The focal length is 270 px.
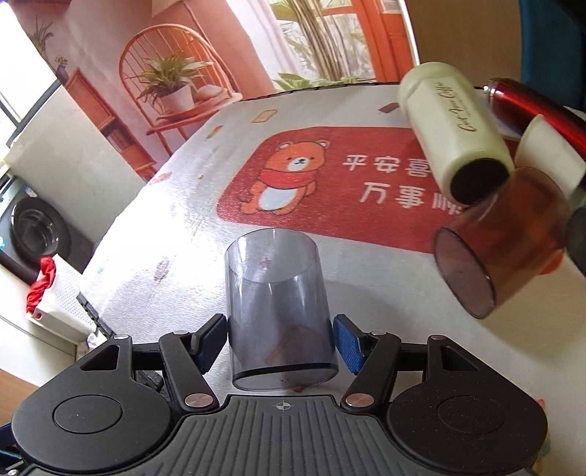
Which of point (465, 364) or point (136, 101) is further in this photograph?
point (136, 101)

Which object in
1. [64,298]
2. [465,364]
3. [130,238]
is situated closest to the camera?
[465,364]

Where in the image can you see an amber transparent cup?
[502,249]

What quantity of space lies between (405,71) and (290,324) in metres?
0.65

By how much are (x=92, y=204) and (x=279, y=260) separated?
5.880 feet

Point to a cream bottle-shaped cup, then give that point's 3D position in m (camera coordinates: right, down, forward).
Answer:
(457, 135), at (0.123, -0.086, 0.152)

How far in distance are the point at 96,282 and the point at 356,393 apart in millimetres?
414

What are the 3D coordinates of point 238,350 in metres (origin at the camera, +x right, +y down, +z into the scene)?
(-0.021, 0.043, 0.118)

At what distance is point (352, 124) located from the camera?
1.042 ft

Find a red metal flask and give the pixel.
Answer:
(527, 106)

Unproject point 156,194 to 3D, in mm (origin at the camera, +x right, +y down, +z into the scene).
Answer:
(-213, -101, 412)

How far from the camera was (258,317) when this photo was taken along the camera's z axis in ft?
0.39

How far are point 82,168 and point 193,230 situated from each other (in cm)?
149.4

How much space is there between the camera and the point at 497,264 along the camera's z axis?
109 mm

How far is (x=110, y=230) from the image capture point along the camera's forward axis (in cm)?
41.7

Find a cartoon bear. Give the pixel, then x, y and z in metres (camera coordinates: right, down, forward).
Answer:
(286, 179), at (0.002, -0.084, 0.296)

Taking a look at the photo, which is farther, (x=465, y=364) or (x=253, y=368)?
(x=253, y=368)

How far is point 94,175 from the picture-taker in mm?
1291

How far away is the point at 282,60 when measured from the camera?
1.811ft

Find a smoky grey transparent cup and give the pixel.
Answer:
[279, 311]

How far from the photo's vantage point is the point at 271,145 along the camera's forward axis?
1.167 ft

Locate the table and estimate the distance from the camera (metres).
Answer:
[366, 293], 0.189 metres

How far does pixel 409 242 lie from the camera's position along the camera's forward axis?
0.20 metres
